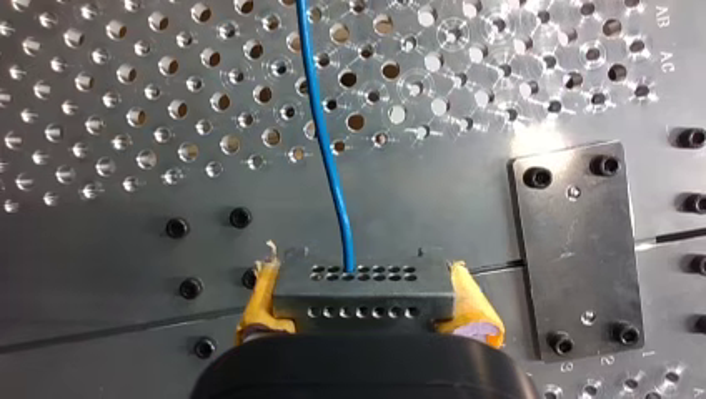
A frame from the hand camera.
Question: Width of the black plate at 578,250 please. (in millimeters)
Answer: ~51 millimeters

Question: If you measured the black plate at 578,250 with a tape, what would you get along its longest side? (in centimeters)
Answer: ~10.0 centimeters

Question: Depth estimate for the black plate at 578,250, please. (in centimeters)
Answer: ~23.4 centimeters

